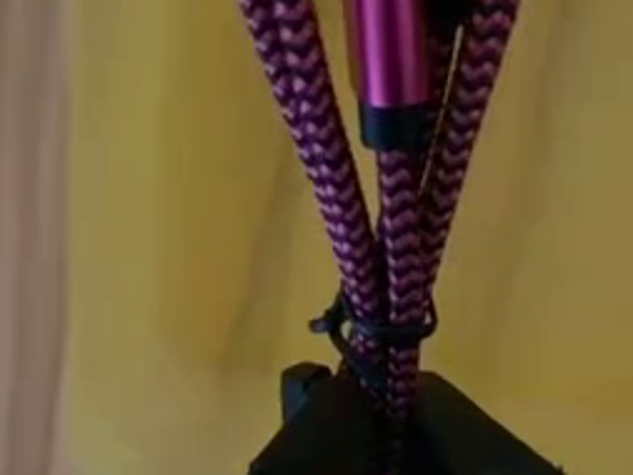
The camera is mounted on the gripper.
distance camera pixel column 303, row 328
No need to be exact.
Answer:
27 cm.
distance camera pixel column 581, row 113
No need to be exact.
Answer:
24 cm.
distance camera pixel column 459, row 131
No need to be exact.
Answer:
9 cm.
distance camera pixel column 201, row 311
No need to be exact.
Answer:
27 cm.
